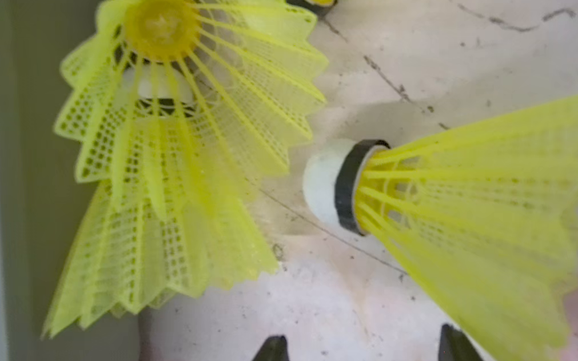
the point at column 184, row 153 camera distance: 12.6cm
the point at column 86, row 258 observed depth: 11.5cm
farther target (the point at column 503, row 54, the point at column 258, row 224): The point at column 258, row 224
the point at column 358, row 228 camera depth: 11.1cm
